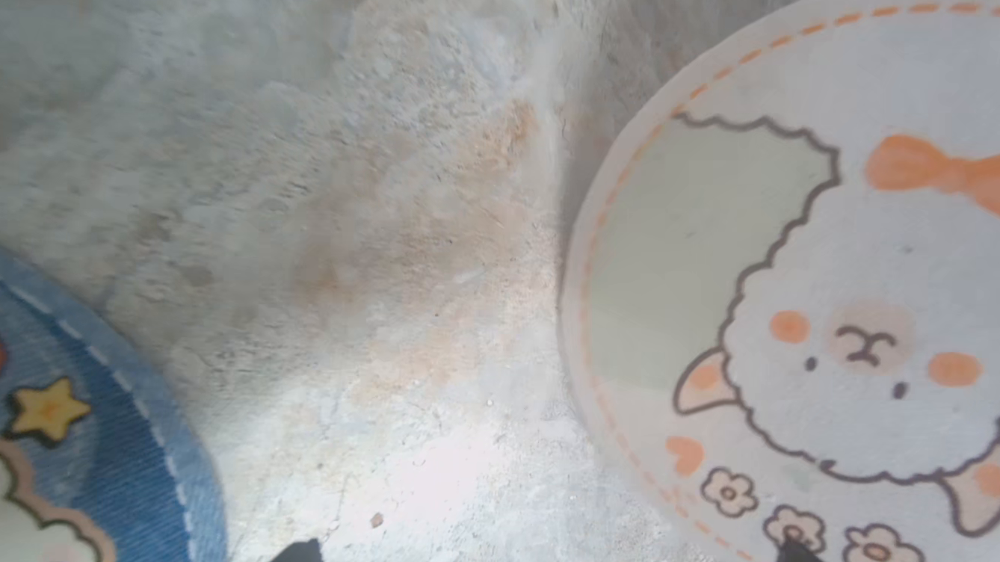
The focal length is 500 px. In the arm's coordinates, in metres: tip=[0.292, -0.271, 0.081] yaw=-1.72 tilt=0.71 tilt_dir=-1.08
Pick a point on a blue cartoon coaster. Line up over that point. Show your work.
Blue cartoon coaster: pixel (39, 525)
Where the gripper would land: (425, 425)
Offset right in the picture ≈ -0.085 m
Offset up in the picture ≈ -0.002 m
Picture right, in the arm's axes = (cos(yaw), sin(yaw)) = (cos(-1.72), sin(-1.72)) = (-0.149, -0.989)
Picture up, in the arm's axes = (-sin(yaw), cos(yaw)) = (0.989, -0.149)
Move = offset right * picture right + offset up * picture up = -0.085 * (-0.149, -0.989) + (-0.002) * (0.989, -0.149) = (0.011, 0.084) m
Goal = tip + move = (0.292, -0.271) + (0.011, 0.084) = (0.303, -0.187) m
Distance to move = sqrt(0.011^2 + 0.084^2) = 0.085 m
Lined up already (within 0.02 m)? 0.085 >= 0.02, so no
